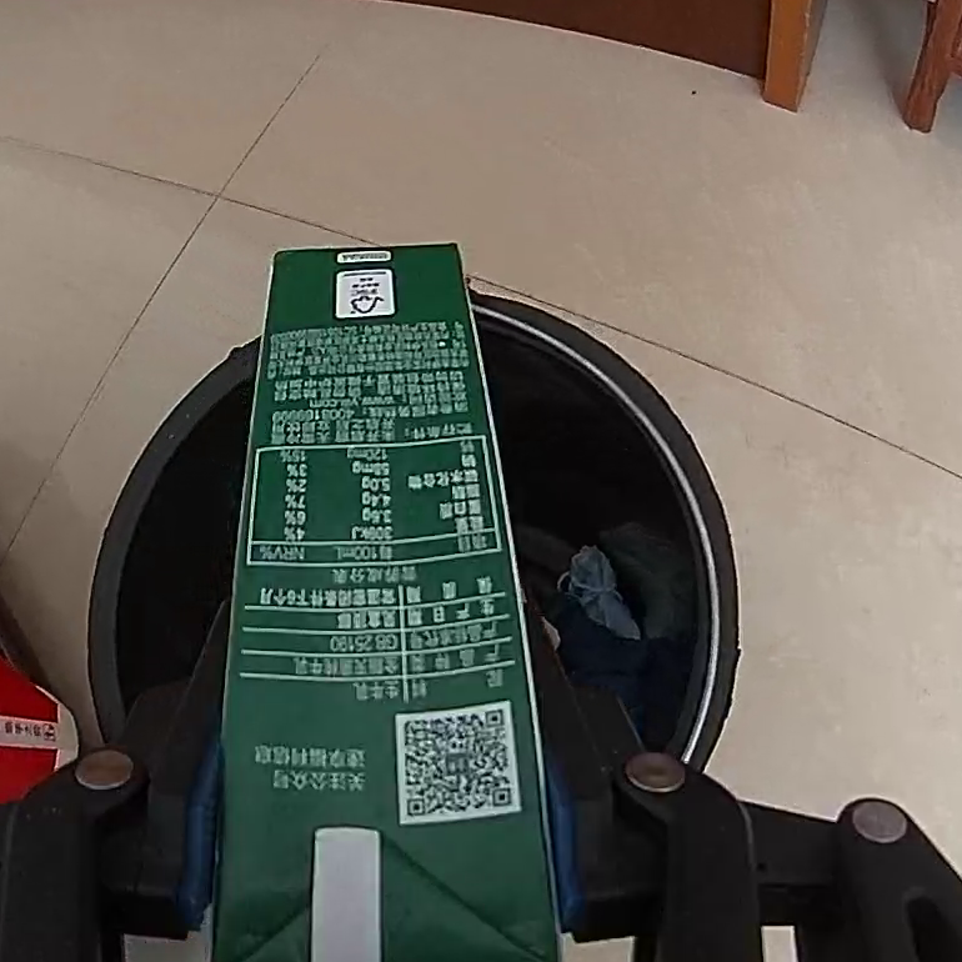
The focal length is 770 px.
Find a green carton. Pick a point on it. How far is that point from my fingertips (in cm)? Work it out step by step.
Where the fingertips would meet: at (378, 635), depth ≈ 12.9 cm
Green carton: at (381, 818), depth ≈ 7.8 cm
Ahead = object depth - fingertip depth = 7.8 - 12.9 = -5.1 cm
Right of the fingertips ≈ 0.0 cm
Down from the fingertips ≈ 0.8 cm
Total distance = √(ahead² + right² + down²) = √((-5.1)² + 0.0² + 0.8²) = 5.2 cm
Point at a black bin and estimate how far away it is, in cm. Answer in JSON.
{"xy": [555, 379], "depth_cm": 28.3}
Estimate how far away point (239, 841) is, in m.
0.077
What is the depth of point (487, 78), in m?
0.630
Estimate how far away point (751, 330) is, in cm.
48.3
